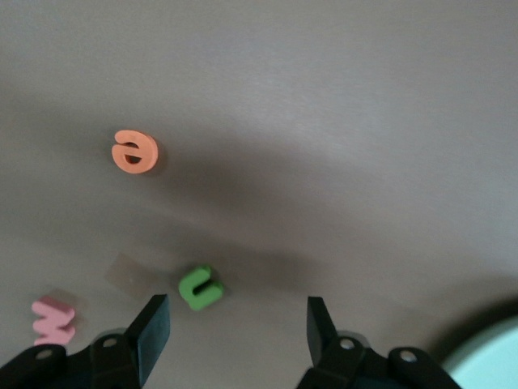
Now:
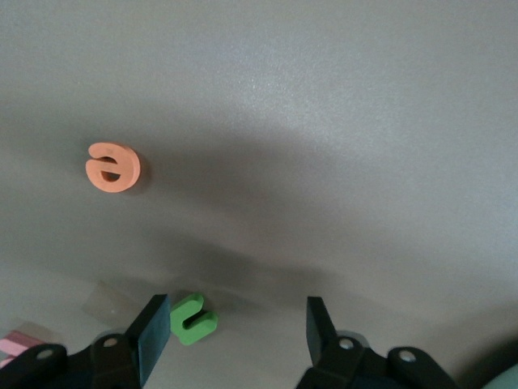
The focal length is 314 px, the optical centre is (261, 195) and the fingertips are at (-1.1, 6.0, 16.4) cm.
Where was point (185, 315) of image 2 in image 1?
[195, 283]
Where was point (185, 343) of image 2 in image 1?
[195, 308]
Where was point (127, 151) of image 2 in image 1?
[147, 138]
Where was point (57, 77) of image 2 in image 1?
[89, 74]
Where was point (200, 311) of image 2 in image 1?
[208, 280]
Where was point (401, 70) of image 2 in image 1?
[386, 71]
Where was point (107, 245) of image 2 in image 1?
[127, 220]
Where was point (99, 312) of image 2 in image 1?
[118, 280]
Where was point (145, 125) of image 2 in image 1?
[163, 116]
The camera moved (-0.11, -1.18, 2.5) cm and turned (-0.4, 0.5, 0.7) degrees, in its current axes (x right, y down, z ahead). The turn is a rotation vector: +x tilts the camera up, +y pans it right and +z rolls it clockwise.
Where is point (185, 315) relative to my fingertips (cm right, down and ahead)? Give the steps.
Same point in image 1: (195, 283)
Lens distortion: small
Corrected for the turn = (195, 283) rotated by (0.4, -0.5, -0.7) degrees = (193, 282)
Shift in y = 282 - 315 = -33 px
Pixels from centre = 282 - 195 = 87 px
Depth = (focal length * move down - pixels from centre * move ahead) / shift = (314 * (-1.18) - 87 * 2.5) / (-33) = (-370.52 - 217.5) / (-33) = -588.02 / (-33) = 17.8 cm
Right of the camera = (x - centre x) * depth / focal length = (185 - 261) * 17.8 / 314 = -4.3 cm
Down from the camera = (y - centre y) * depth / focal length = (315 - 195) * 17.8 / 314 = 6.8 cm
Offset = (right, down, depth) - fingertips = (-4.3, 6.8, 17.8) - (-1.1, 6.0, 16.4) = (-3.2, 0.8, 1.4) cm
Would closing now pinch that exact spot? maybe
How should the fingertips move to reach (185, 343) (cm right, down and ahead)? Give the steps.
Same point in image 1: (195, 308)
Lens distortion: small
Corrected for the turn = (195, 308) rotated by (0.4, -0.5, -0.7) degrees = (194, 307)
Shift in y = 307 - 343 = -36 px
Pixels from centre = 307 - 195 = 112 px
Depth = (focal length * move down - pixels from centre * move ahead) / shift = (314 * (-1.18) - 112 * 2.5) / (-36) = (-370.52 - 280) / (-36) = -650.52 / (-36) = 18.1 cm
Right of the camera = (x - centre x) * depth / focal length = (185 - 261) * 18.1 / 314 = -4.4 cm
Down from the camera = (y - centre y) * depth / focal length = (343 - 195) * 18.1 / 314 = 8.5 cm
Offset = (right, down, depth) - fingertips = (-4.4, 8.5, 18.1) - (-1.1, 6.0, 16.4) = (-3.3, 2.5, 1.7) cm
Would closing now pinch that exact spot? no
